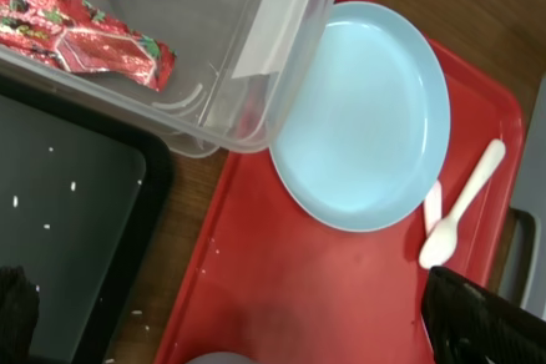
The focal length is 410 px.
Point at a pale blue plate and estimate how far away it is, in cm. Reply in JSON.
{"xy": [360, 145], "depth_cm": 34.5}
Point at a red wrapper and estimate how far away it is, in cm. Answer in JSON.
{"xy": [0, 0], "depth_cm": 23.4}
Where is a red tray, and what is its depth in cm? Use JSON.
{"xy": [302, 291], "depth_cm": 32.7}
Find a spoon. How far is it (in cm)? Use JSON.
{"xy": [438, 248], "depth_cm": 36.4}
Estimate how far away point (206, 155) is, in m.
0.29
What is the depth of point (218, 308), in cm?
30.0
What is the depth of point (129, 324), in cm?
27.6
